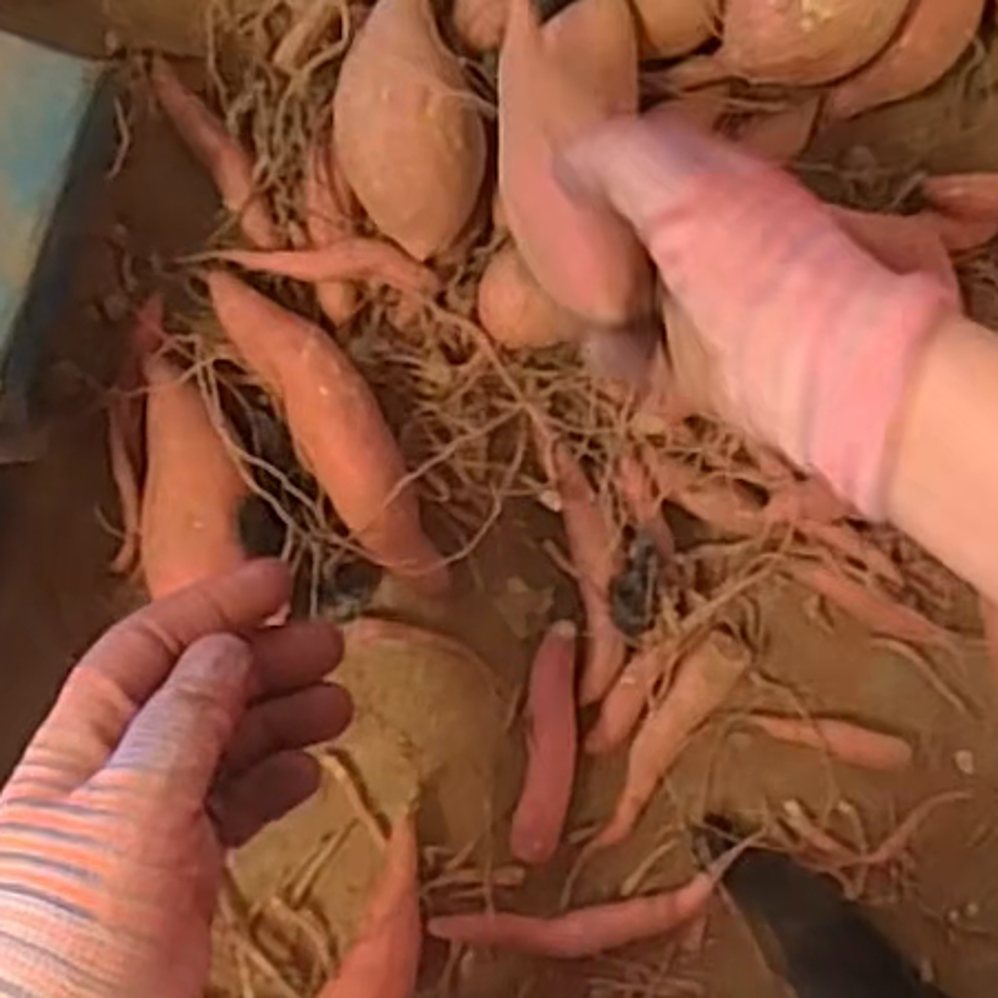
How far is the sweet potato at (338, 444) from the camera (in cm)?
50.1
